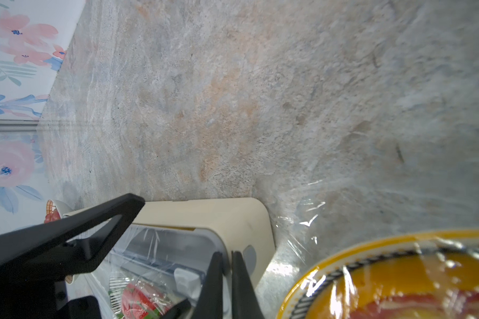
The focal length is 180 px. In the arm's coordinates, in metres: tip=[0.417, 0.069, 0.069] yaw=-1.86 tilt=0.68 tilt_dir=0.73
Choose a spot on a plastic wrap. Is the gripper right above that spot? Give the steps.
Plastic wrap: pixel (430, 275)
Going straight down, the gripper lands at: (256, 238)
Error right in the image ≈ 0.080 m
Error up in the image ≈ 0.007 m (measured parallel to the ground, though from here the point appears below the landing spot)
Image right, in the arm's axes = (cos(yaw), sin(yaw)) = (cos(-1.86), sin(-1.86)) = (-0.285, -0.958)
Image up, in the arm's axes = (-sin(yaw), cos(yaw)) = (0.958, -0.285)
Move = error right × image right + error up × image up = 0.080 × (-0.285, -0.958) + 0.007 × (0.958, -0.285) = (-0.016, -0.079) m
Target = tip + move = (0.417, 0.069) + (-0.016, -0.079) = (0.401, -0.010) m
Length of the move = √((-0.016)² + (-0.079)²) = 0.081 m
Lined up (within 0.02 m)? 0.081 ≥ 0.02, so no
